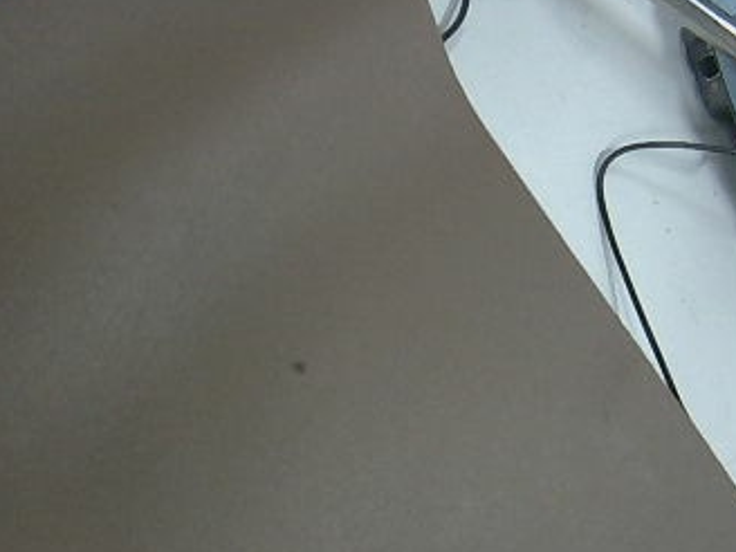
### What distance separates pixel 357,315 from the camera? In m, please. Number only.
0.285

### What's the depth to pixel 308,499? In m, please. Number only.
0.257

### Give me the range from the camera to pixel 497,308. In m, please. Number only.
0.319

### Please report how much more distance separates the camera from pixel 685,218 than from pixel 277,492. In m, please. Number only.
0.342

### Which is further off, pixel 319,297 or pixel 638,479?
pixel 638,479

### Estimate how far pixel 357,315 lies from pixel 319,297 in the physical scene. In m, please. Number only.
0.013

